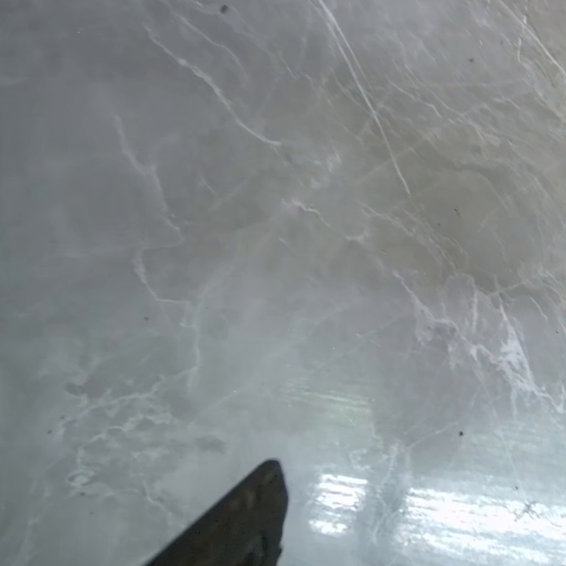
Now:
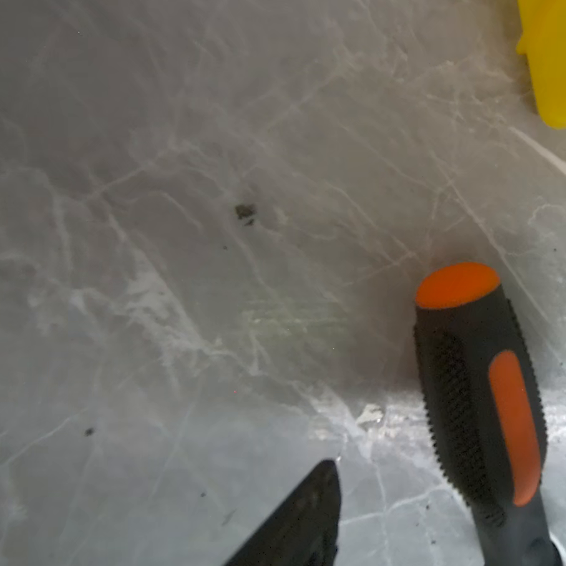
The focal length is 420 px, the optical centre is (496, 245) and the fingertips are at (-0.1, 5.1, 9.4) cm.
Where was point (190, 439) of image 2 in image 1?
[516, 447]
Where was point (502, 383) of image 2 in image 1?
out of view
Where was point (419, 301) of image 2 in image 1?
out of view
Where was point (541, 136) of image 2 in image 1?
out of view
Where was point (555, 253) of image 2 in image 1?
out of view
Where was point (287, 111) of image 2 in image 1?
out of view
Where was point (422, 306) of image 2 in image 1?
out of view
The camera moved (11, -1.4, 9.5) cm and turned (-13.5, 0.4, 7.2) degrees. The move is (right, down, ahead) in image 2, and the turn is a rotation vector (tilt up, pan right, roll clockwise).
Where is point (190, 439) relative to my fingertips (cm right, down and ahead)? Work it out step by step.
Match in image 1: (516, 447)
Lens distortion: small
Corrected for the turn = (516, 447) rotated by (13.5, -0.4, -7.2) degrees = (529, 332)
Parallax in x = 529 - 190 = 339 px
Pixels from centre = 529 - 496 = 33 px
Depth = (focal length * move right - pixels from centre * move ahead) / parallax = (420 * 11 - 33 * 9.5) / 339 = (4620 - 313.5) / 339 = 4306.5 / 339 = 12.7 cm
Right of the camera ≈ -9.3 cm
Down from the camera ≈ 5.5 cm
Offset = (right, down, depth) - fingertips = (-9.3, 5.5, 12.7) - (-0.1, 5.1, 9.4) = (-9.2, 0.4, 3.3) cm
Between the fingers? no
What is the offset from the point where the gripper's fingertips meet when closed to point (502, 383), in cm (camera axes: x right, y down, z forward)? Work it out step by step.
Match in image 1: out of view, so can't triangulate
Depth by eye ≈ 11.1 cm
Right of the camera ≈ 0.1 cm
Down from the camera ≈ 3.4 cm
Offset = (right, down, depth) - fingertips = (0.1, 3.4, 11.1) - (-0.1, 5.1, 9.4) = (0.2, -1.7, 1.7) cm
Between the fingers? no
